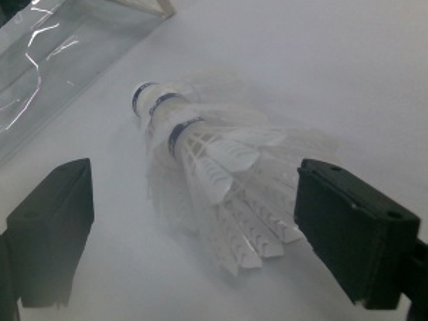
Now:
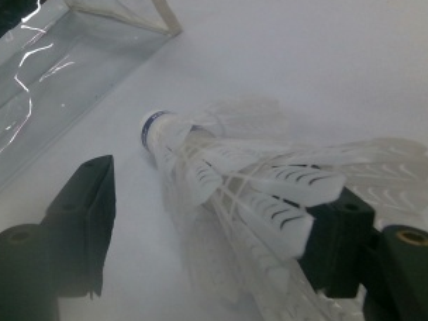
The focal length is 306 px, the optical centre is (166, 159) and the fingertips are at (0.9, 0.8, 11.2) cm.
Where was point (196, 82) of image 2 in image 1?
[183, 58]
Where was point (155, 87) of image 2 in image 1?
[148, 63]
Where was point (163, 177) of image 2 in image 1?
[147, 137]
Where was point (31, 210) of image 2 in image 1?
[41, 170]
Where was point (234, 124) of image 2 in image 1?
[206, 92]
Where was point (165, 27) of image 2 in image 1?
[160, 9]
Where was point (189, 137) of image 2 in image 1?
[167, 104]
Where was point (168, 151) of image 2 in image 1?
[151, 116]
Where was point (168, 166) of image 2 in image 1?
[150, 129]
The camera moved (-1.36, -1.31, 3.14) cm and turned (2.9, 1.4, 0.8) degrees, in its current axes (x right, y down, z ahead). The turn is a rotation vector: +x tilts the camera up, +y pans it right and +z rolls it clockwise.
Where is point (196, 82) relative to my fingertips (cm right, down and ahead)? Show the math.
In image 1: (183, 58)
Lens distortion: small
Corrected for the turn = (183, 58) rotated by (-2.9, -1.4, -0.8) degrees = (174, 75)
Shift in x = 174 − 196 = -22 px
Pixels from centre = 174 − 166 = 8 px
Depth = (focal length × move right − pixels from centre × move ahead) / shift = (306 × (-1.36) − 8 × 3.14) / (-22) = (-416.16 − 25.12) / (-22) = -441.28 / (-22) = 20.1 cm
Right of the camera = (x − centre x) × depth / focal length = (196 − 166) × 20.1 / 306 = 2.0 cm
Down from the camera = (y − centre y) × depth / focal length = (82 − 159) × 20.1 / 306 = -5.1 cm
Offset = (right, down, depth) − fingertips = (2.0, -5.1, 20.1) − (0.9, 0.8, 11.2) = (1.1, -5.9, 8.9) cm
Would the fingertips close on that exact spot? no
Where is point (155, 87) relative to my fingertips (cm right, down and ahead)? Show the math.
In image 1: (148, 63)
Lens distortion: small
Corrected for the turn = (148, 63) rotated by (-2.9, -1.4, -0.8) degrees = (140, 80)
Shift in x = 140 − 155 = -15 px
Pixels from centre = 140 − 166 = -26 px
Depth = (focal length × move right − pixels from centre × move ahead) / shift = (306 × (-1.36) − (-26) × 3.14) / (-15) = (-416.16 − (-81.64)) / (-15) = -334.52 / (-15) = 22.3 cm
Right of the camera = (x − centre x) × depth / focal length = (155 − 166) × 22.3 / 306 = -0.8 cm
Down from the camera = (y − centre y) × depth / focal length = (87 − 159) × 22.3 / 306 = -5.2 cm
Offset = (right, down, depth) − fingertips = (-0.8, -5.2, 22.3) − (0.9, 0.8, 11.2) = (-1.7, -6.0, 11.1) cm
Would the fingertips close on that exact spot? no
